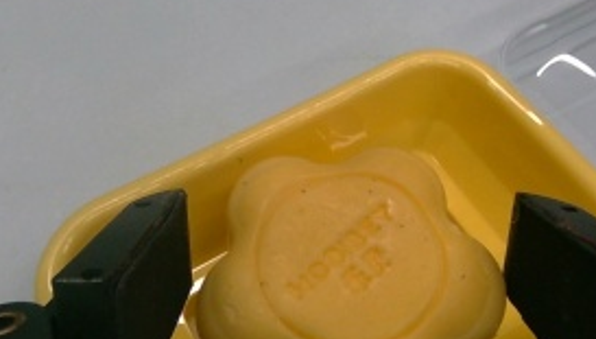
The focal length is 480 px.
the yellow dish located at (450, 97)-the soap located at (352, 287) closer to camera: the soap
the spot at pixel (422, 79) vs the spot at pixel (223, 60) closest: the spot at pixel (422, 79)
range to the spot at pixel (538, 270): 0.084 m
measured depth of the spot at pixel (212, 248): 0.131 m
the spot at pixel (376, 322) z distance from camera: 0.087 m
the spot at pixel (455, 75) z distance from camera: 0.133 m
distance camera to the spot at pixel (9, 92): 0.180 m
